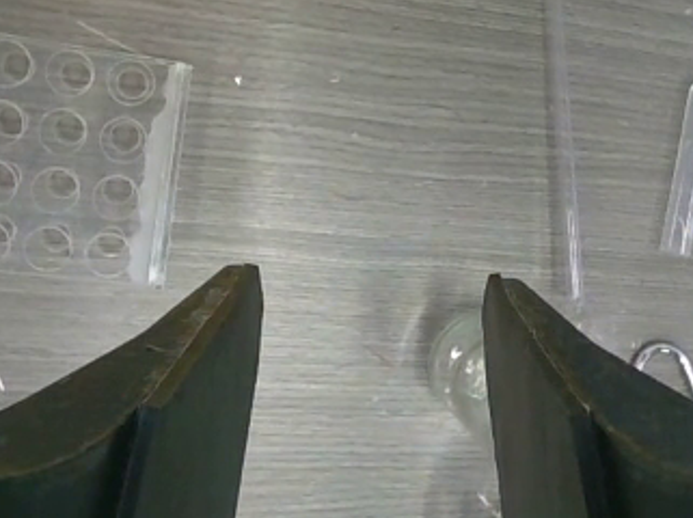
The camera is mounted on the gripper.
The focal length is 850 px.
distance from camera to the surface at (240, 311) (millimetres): 133
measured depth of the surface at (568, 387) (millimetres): 92
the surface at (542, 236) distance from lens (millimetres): 354
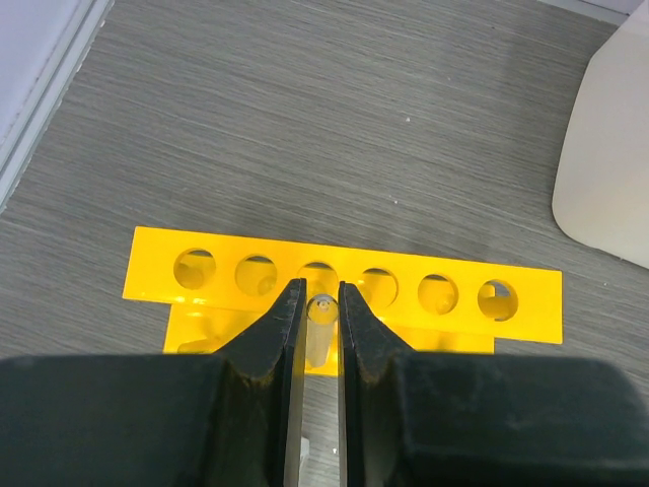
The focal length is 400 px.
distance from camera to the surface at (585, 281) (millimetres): 306
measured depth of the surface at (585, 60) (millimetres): 346
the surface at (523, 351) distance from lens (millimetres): 292
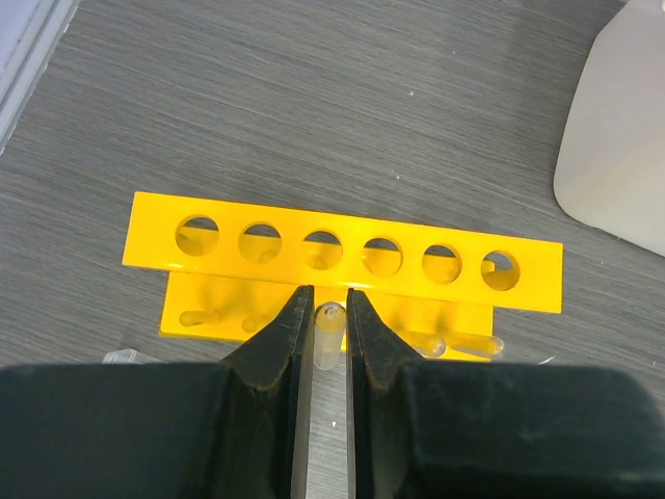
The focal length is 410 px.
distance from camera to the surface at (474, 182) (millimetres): 320
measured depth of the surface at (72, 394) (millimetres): 33
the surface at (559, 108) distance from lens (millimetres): 337
